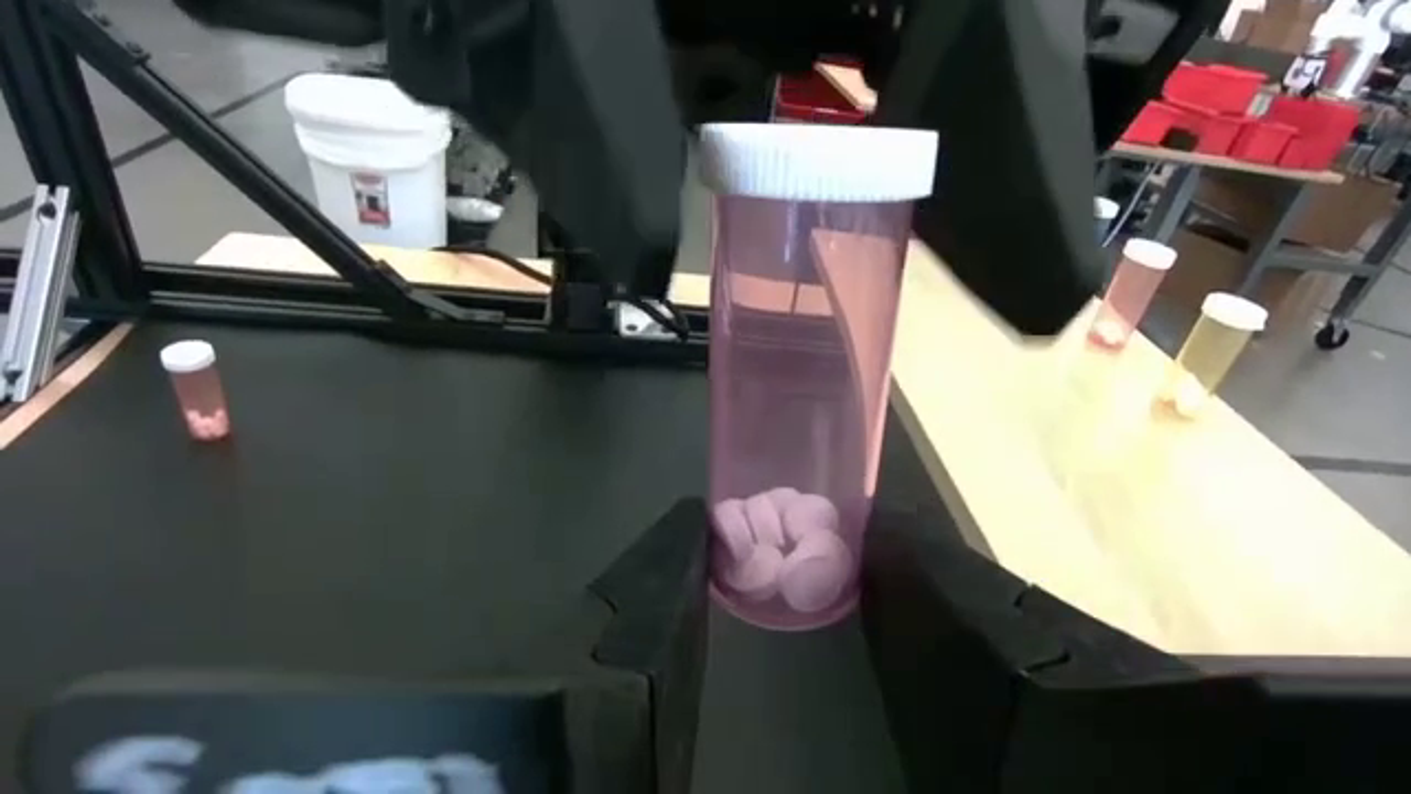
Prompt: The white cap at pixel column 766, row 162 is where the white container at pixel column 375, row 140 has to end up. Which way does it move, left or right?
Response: right

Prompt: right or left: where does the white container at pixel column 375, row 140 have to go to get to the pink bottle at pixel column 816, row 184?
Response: right

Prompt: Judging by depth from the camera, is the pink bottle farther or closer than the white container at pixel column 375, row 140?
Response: closer

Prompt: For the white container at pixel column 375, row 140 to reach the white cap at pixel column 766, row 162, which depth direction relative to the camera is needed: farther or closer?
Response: closer

